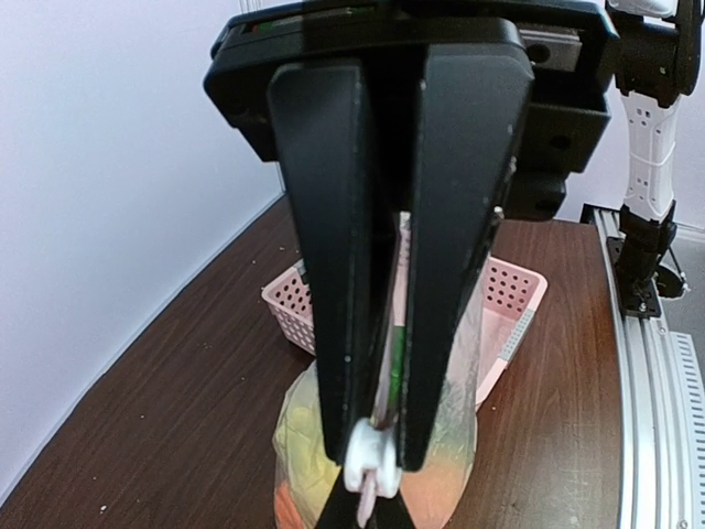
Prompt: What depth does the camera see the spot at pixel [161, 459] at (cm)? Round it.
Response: The range from the camera to the spot at pixel [161, 459] is 36 cm.

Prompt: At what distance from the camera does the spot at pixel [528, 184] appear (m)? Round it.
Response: Seen from the camera, the spot at pixel [528, 184] lies at a depth of 0.10 m.

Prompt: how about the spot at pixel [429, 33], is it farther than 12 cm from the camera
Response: no

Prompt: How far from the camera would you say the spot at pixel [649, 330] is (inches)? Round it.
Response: The range from the camera to the spot at pixel [649, 330] is 16 in.

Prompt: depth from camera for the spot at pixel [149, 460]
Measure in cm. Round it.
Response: The distance from the camera to the spot at pixel [149, 460] is 36 cm.

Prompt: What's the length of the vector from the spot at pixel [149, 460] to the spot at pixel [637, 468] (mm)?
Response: The 3D distance between the spot at pixel [149, 460] and the spot at pixel [637, 468] comes to 553 mm.

